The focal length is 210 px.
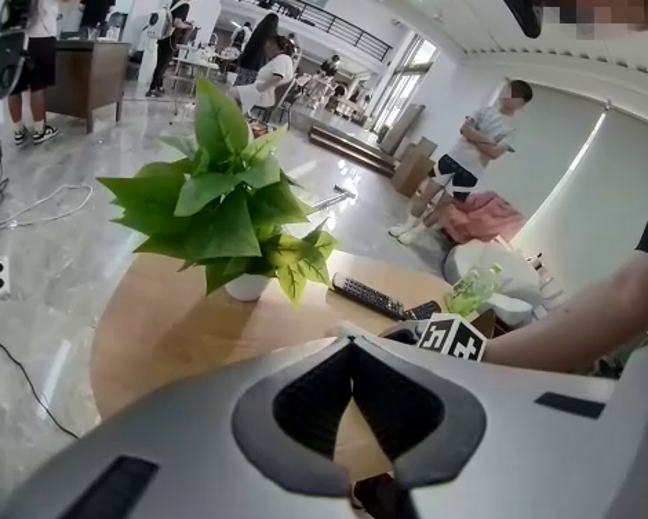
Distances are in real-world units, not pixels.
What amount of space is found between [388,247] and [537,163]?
2.20 metres

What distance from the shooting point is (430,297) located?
2.010 ft

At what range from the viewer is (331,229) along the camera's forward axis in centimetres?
153.1

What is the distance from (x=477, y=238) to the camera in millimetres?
1814

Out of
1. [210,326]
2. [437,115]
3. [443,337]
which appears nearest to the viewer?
[443,337]

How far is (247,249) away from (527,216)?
2845 mm

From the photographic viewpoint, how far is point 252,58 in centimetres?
187.3

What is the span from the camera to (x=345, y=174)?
2600 millimetres

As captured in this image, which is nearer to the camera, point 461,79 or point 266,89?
point 266,89

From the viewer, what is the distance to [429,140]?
3.20 m

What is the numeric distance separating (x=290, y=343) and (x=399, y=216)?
90.23 inches

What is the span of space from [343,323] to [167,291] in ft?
1.09

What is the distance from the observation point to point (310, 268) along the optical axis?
1.043ft

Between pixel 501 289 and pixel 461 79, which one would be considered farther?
pixel 461 79

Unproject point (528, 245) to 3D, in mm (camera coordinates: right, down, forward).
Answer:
(2223, -99, 1657)

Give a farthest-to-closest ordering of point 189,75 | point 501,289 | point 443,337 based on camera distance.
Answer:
point 189,75 > point 501,289 > point 443,337

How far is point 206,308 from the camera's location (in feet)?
1.10

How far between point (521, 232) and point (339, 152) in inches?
115.77

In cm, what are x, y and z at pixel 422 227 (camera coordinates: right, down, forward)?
(99.3, -31.7, 193.9)

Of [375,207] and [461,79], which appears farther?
[461,79]

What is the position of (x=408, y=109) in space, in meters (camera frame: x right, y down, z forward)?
(1.783, -3.221, 3.574)

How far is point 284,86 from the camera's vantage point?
178.8 centimetres

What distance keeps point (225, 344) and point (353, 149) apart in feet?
12.76
